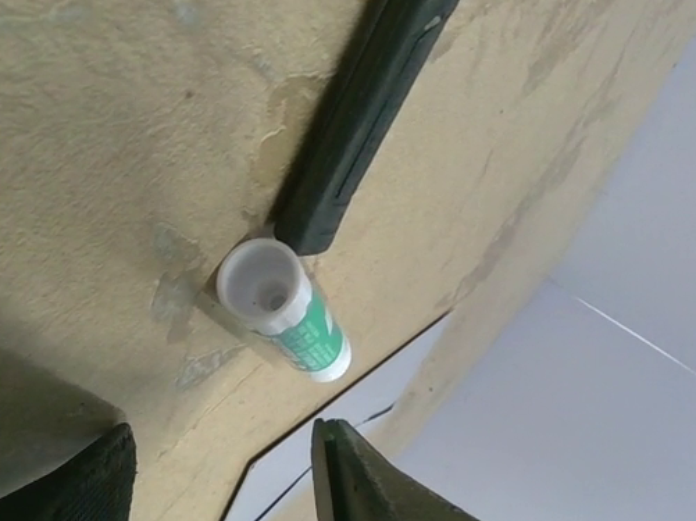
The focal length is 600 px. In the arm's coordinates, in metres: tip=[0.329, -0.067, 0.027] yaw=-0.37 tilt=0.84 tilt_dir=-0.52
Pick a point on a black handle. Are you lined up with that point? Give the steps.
Black handle: pixel (398, 32)
Spot straight below the gripper: (176, 378)
Offset right in the image ≈ 0.054 m
Offset up in the image ≈ 0.077 m
Image right, in the arm's axes = (cos(yaw), sin(yaw)) = (cos(-0.37), sin(-0.37)) = (0.932, -0.362)
Image up, in the arm's axes = (-sin(yaw), cos(yaw)) = (0.362, 0.932)
Move = offset right × image right + offset up × image up = 0.054 × (0.932, -0.362) + 0.077 × (0.362, 0.932) = (0.078, 0.052) m
Goal = tip + move = (0.329, -0.067) + (0.078, 0.052) = (0.407, -0.015) m
Distance to move = √(0.078² + 0.052²) = 0.094 m
Lined up (within 0.02 m)? 0.094 ≥ 0.02, so no
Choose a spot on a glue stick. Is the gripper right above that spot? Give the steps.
Glue stick: pixel (271, 298)
Spot straight below the gripper: (176, 378)
Offset right in the image ≈ 0.018 m
Offset up in the image ≈ 0.032 m
Image right, in the arm's axes = (cos(yaw), sin(yaw)) = (cos(-0.37), sin(-0.37)) = (0.932, -0.362)
Image up, in the arm's axes = (-sin(yaw), cos(yaw)) = (0.362, 0.932)
Move = offset right × image right + offset up × image up = 0.018 × (0.932, -0.362) + 0.032 × (0.362, 0.932) = (0.028, 0.023) m
Goal = tip + move = (0.329, -0.067) + (0.028, 0.023) = (0.357, -0.044) m
Distance to move = √(0.028² + 0.023²) = 0.036 m
Lined up (within 0.02 m)? 0.036 ≥ 0.02, so no
